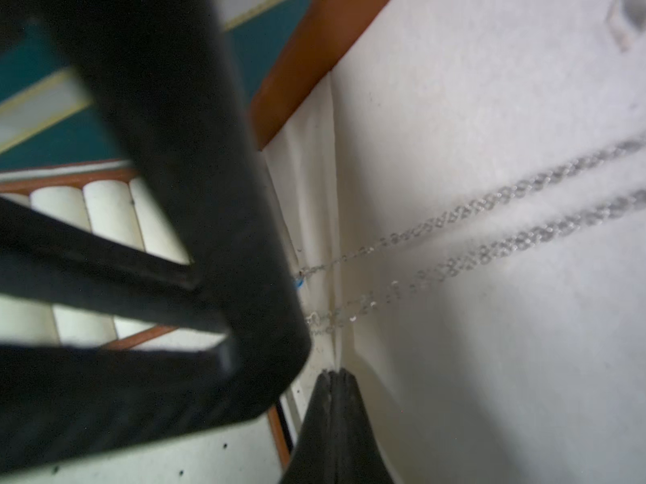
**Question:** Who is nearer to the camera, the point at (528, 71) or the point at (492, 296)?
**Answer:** point at (528, 71)

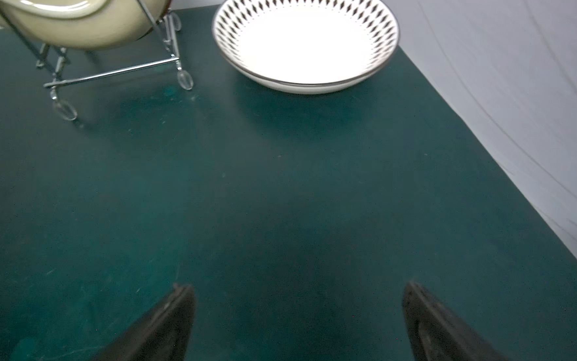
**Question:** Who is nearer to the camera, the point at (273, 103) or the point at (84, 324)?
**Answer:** point at (84, 324)

